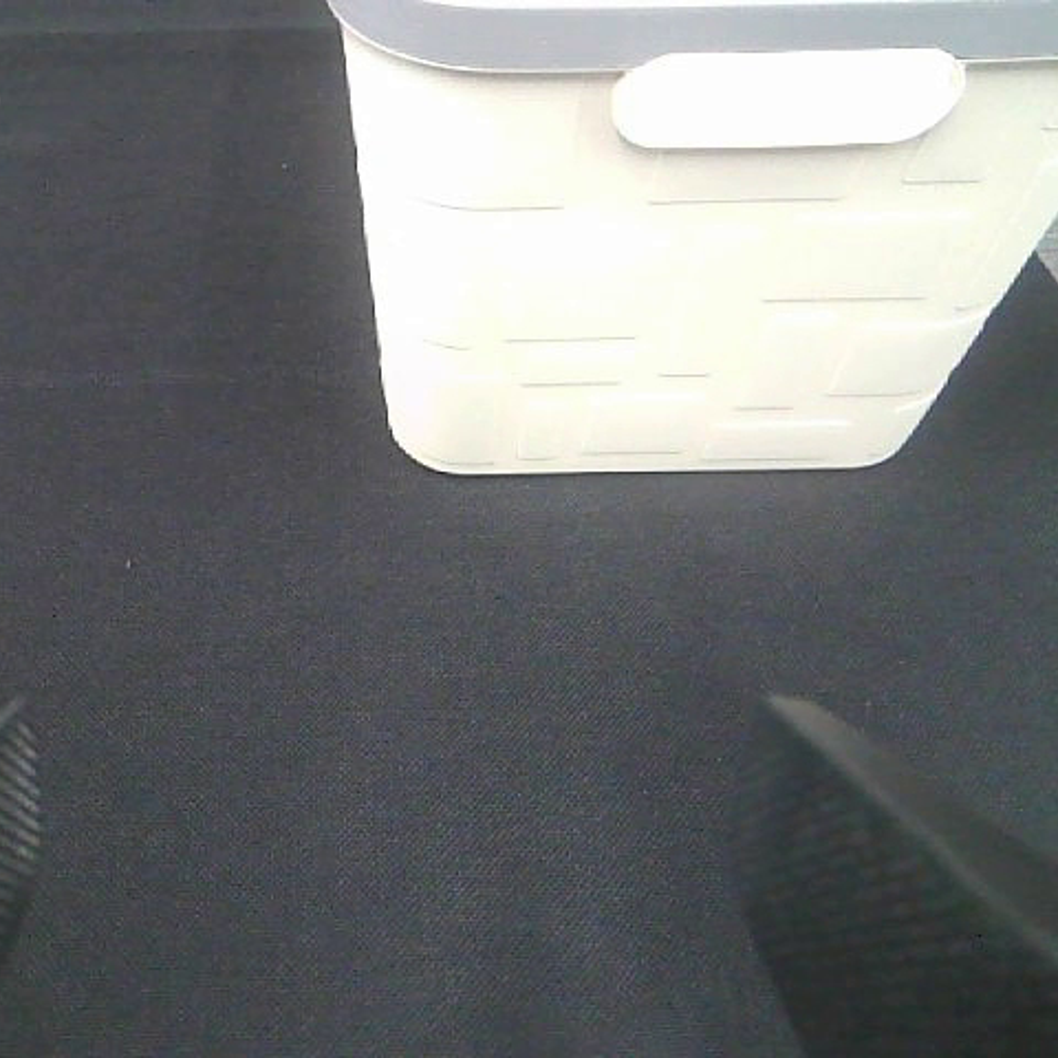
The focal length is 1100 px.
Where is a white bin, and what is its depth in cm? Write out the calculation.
Pixel: (673, 265)
Endpoints: (366, 238), (1041, 238)
Size in the image = 1041 - 366 = 675 px
Real size ≈ 21.2 cm
Depth = focal length * real size / size in the image = 1100 * 21.2 / 675 = 34.5 cm
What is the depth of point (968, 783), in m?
0.38
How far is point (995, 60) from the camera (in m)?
0.29
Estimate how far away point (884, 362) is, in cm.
39.7
